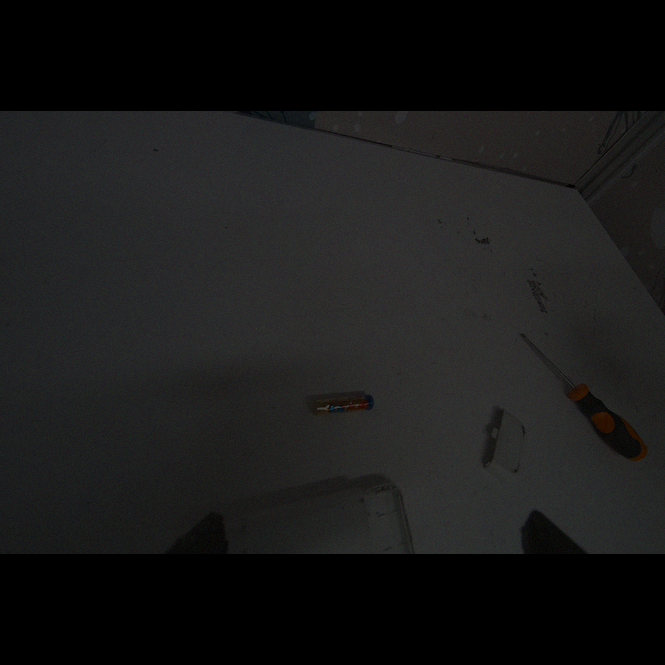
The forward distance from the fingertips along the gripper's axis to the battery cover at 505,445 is 127 mm.
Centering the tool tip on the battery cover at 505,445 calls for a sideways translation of 109 mm to the right.
